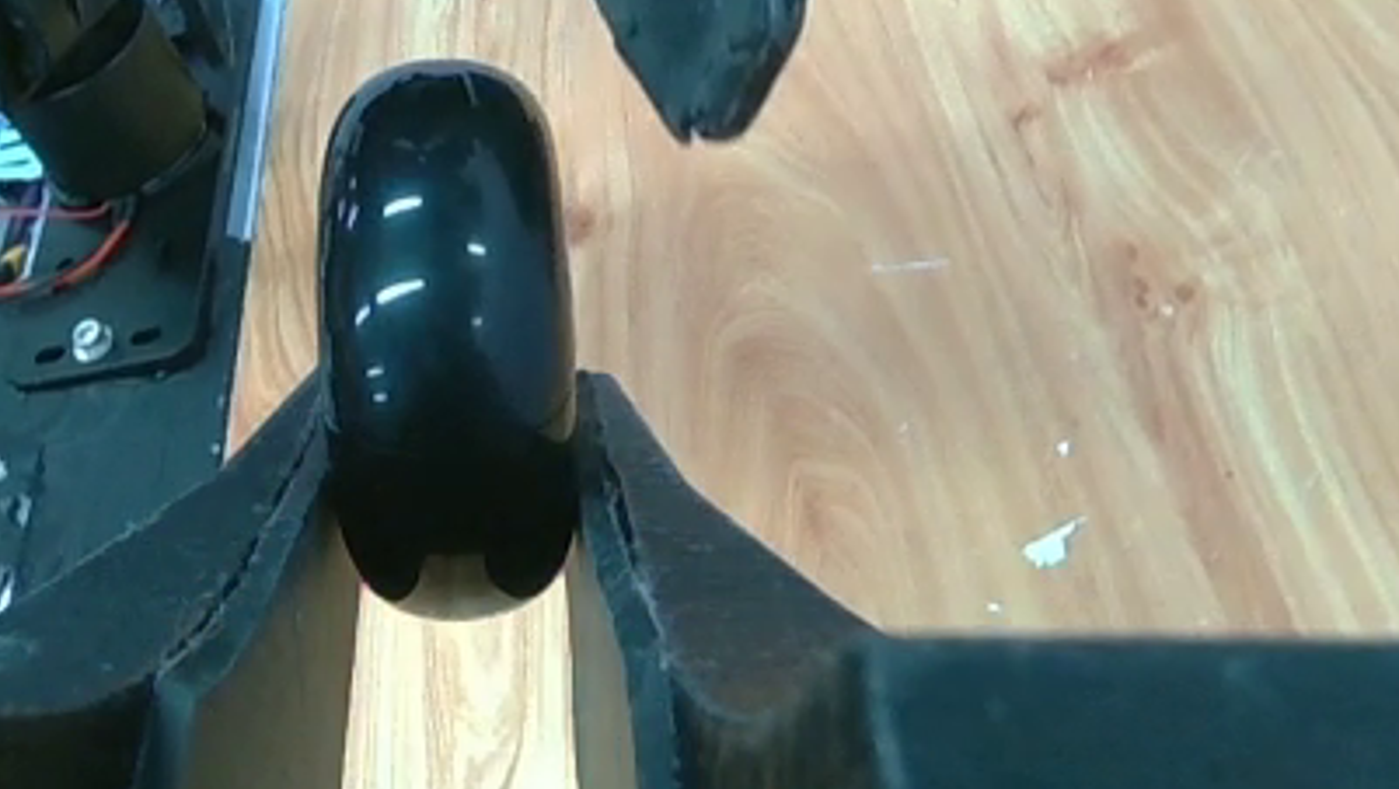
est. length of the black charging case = 42 mm
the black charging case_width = 20 mm
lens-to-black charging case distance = 102 mm
